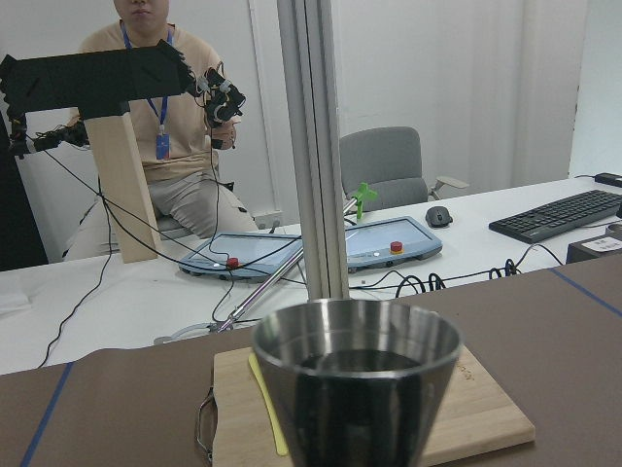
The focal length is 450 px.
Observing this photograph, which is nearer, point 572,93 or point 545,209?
point 545,209

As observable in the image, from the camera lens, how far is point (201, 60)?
1.621m

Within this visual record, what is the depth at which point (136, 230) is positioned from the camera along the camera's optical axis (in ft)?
4.017

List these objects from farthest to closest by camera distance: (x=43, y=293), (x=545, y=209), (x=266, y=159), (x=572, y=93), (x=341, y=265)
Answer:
1. (x=266, y=159)
2. (x=572, y=93)
3. (x=545, y=209)
4. (x=43, y=293)
5. (x=341, y=265)

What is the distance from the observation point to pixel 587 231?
115.7 centimetres

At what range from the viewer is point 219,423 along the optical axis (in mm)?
507

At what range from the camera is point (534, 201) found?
139.0 centimetres

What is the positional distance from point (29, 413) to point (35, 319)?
510 millimetres

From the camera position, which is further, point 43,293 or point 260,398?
point 43,293

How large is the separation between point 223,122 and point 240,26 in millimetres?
1323

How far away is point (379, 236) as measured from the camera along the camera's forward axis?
3.889ft

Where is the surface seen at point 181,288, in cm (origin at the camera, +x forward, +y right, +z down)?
(108.6, -31.3, 12.6)

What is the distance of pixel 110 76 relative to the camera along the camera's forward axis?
1.082 metres

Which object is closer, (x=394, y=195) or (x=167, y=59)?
(x=167, y=59)

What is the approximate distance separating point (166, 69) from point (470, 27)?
210.1 cm

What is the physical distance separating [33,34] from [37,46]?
0.052 m

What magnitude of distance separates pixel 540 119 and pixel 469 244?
1522 millimetres

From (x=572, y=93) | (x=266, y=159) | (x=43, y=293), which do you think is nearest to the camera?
(x=43, y=293)

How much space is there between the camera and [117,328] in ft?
3.112

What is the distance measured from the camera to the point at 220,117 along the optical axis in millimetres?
1215

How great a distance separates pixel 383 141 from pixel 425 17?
3.105 feet

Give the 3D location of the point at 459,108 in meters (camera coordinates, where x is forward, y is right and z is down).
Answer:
(2.738, 0.894, -0.772)

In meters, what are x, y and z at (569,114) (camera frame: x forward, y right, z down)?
(2.142, 1.223, -0.578)
